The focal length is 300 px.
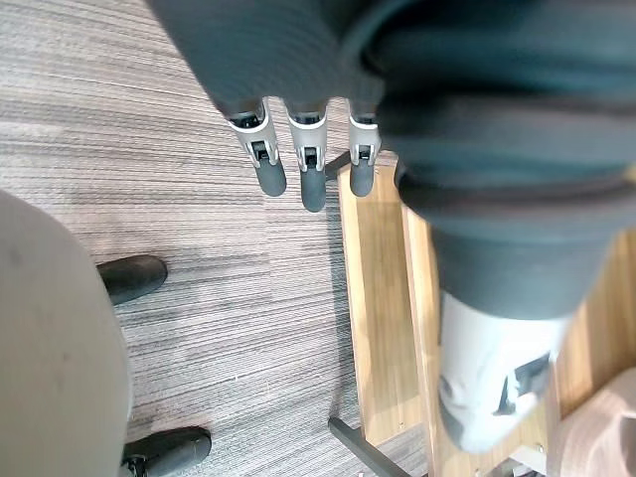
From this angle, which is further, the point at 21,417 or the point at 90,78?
the point at 90,78

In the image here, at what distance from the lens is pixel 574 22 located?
3.6 cm

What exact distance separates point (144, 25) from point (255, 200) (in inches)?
12.84

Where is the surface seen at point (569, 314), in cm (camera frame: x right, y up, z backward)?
(4.8, -1.3, -5.9)

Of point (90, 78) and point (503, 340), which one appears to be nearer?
point (503, 340)

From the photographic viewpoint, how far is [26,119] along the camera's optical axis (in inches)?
16.14

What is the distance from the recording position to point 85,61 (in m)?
0.45

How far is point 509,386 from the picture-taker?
61mm

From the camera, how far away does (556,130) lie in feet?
0.14

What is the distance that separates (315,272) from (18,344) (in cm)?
51.5

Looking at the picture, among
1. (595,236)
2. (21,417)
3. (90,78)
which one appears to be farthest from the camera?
(90,78)

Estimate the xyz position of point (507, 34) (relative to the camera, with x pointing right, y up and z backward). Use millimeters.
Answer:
(22, 26, -37)

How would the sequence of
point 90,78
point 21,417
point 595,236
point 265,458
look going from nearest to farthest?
point 595,236 < point 21,417 < point 90,78 < point 265,458

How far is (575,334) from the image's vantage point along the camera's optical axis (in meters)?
0.27

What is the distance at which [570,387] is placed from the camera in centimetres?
27.5

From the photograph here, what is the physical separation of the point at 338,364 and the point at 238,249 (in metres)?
0.33

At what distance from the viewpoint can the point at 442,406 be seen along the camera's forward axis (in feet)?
0.26

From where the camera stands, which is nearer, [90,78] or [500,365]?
[500,365]

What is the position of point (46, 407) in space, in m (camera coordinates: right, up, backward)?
(-0.116, -0.067, -0.123)

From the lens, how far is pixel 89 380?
15.0 cm

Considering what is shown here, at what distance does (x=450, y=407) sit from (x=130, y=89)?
1.963 ft

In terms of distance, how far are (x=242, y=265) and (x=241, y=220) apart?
84 mm

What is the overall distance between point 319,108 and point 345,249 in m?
0.45
